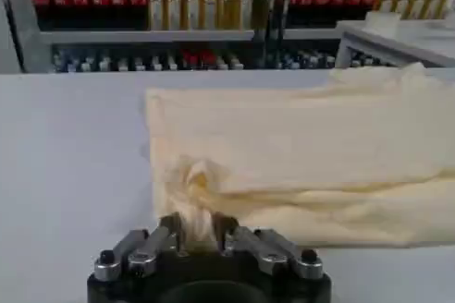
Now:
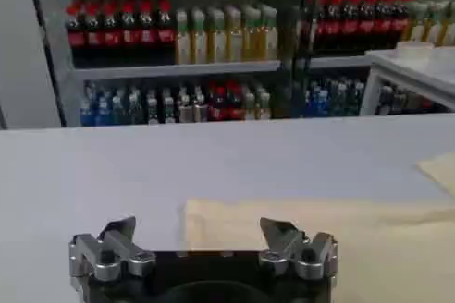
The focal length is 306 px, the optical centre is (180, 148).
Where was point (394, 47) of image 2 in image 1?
[364, 18]
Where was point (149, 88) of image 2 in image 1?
[120, 56]
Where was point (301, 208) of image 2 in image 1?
[271, 140]
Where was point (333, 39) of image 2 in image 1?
[306, 10]
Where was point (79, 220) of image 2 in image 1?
[34, 151]
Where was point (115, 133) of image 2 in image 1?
[79, 79]
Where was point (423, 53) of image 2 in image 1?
[391, 22]
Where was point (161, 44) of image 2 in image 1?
[132, 7]
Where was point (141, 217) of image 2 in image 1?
[102, 148]
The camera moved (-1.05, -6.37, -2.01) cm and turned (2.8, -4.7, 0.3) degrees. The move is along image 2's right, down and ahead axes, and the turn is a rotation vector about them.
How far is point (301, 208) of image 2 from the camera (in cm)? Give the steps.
Match in image 1: (271, 140)
Lens distortion: small
Without the rotation = (271, 140) rotated by (-2.8, 4.7, -0.3) degrees = (299, 154)
Shift in y = 154 - 208 = -54 px
Pixels from centre = 154 - 148 = 6 px
Depth = (focal length * move down - pixels from centre * move ahead) / shift = (306 * (-6.37) - 6 * (-2.01)) / (-54) = (-1949.22 - (-12.06)) / (-54) = -1937.16 / (-54) = 35.9 cm
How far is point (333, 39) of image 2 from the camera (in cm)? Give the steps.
Match in image 1: (306, 10)
Lens distortion: small
Without the rotation = (306, 10) rotated by (-2.8, 4.7, -0.3) degrees = (333, 22)
Shift in y = 22 - 39 = -17 px
Pixels from centre = 22 - 148 = -126 px
Depth = (focal length * move down - pixels from centre * move ahead) / shift = (306 * (-6.37) - (-126) * (-2.01)) / (-17) = (-1949.22 - 253.26) / (-17) = -2202.48 / (-17) = 129.6 cm
